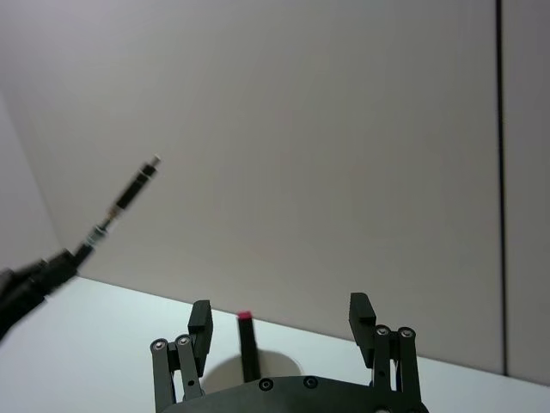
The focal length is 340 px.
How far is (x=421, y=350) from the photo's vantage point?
15.87 inches

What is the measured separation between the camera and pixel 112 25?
19.70 inches

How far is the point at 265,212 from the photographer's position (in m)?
0.464

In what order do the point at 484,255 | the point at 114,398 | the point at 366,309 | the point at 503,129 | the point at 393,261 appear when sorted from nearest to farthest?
the point at 366,309 < the point at 503,129 < the point at 484,255 < the point at 393,261 < the point at 114,398

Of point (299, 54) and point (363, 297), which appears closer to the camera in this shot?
point (363, 297)

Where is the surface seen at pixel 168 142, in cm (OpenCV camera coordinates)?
(-16.1, -10.0, 52.1)

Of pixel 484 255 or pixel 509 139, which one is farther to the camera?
pixel 484 255

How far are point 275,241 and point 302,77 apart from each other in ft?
0.720

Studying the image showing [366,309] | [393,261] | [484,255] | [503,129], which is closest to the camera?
[366,309]

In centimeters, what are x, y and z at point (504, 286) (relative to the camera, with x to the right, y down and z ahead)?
(22.4, 7.7, 32.5)

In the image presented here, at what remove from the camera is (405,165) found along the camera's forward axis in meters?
0.335

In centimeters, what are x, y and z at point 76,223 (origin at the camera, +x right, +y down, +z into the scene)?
(-48.0, 4.0, 82.1)

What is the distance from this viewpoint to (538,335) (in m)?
0.323

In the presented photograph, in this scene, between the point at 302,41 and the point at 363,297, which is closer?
the point at 363,297

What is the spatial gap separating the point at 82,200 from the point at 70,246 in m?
0.199

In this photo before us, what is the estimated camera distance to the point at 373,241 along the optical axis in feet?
1.269

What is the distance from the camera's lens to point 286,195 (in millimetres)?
434

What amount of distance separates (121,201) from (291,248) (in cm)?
24.1

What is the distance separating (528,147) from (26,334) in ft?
2.732

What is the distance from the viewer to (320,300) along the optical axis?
46.4 cm

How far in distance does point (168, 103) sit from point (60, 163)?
1.352ft

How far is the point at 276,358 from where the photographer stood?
28.9cm

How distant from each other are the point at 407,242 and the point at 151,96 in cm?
40.9
